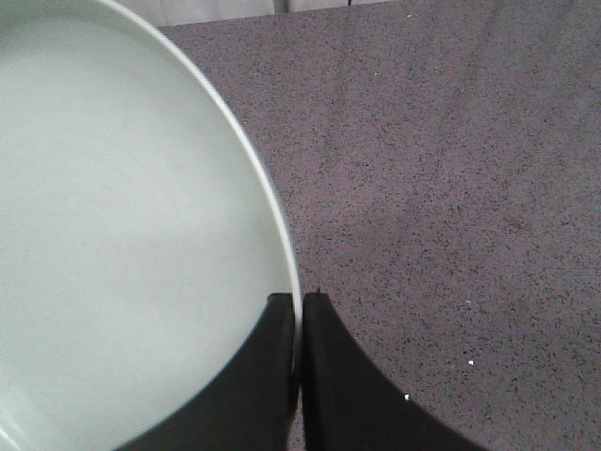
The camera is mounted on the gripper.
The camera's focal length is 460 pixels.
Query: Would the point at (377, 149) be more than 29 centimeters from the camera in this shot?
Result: yes
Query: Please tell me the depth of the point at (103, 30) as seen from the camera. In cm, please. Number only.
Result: 14.1
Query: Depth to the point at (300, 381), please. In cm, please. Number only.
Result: 11.2
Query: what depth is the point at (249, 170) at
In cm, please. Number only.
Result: 14.3
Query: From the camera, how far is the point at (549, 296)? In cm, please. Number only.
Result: 40.1
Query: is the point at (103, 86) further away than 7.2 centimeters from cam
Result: yes
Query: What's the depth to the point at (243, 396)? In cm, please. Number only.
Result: 7.2
